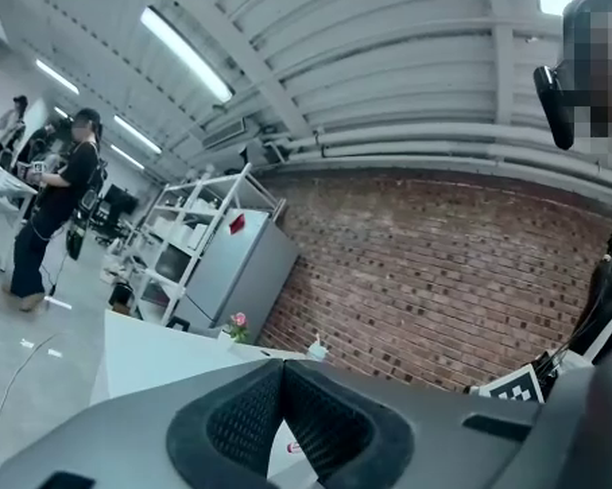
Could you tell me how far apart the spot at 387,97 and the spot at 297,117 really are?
1015 mm
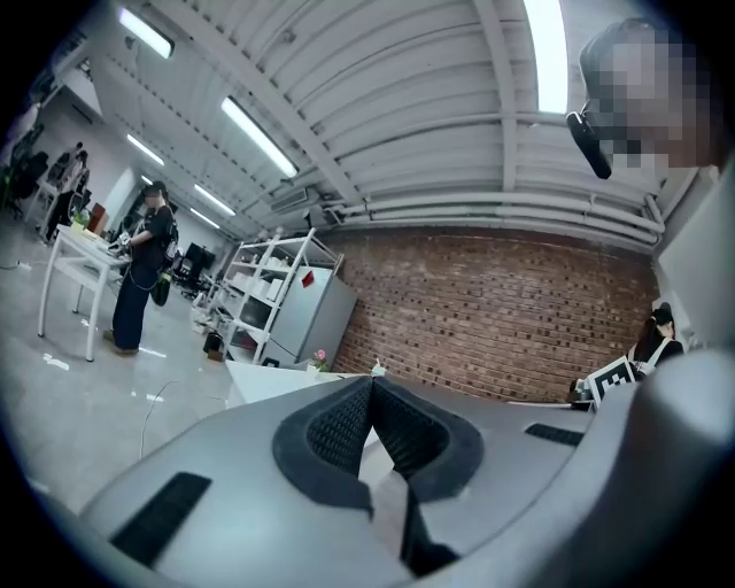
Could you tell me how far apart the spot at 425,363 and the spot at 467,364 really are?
373 mm
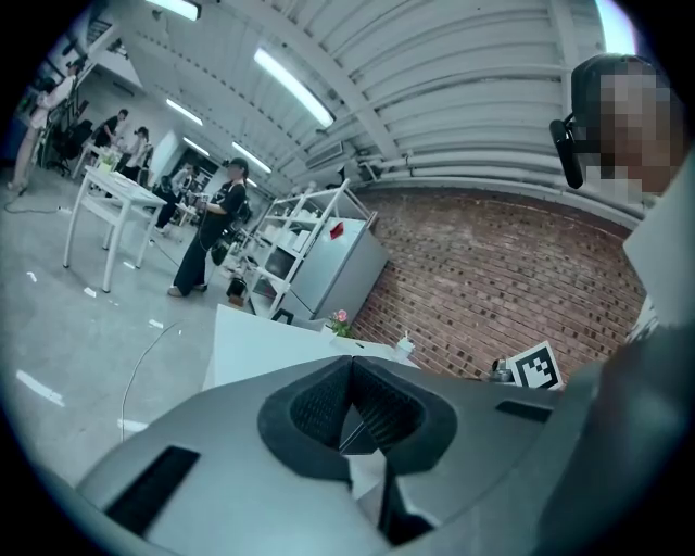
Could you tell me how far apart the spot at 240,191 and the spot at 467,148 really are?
2511 mm
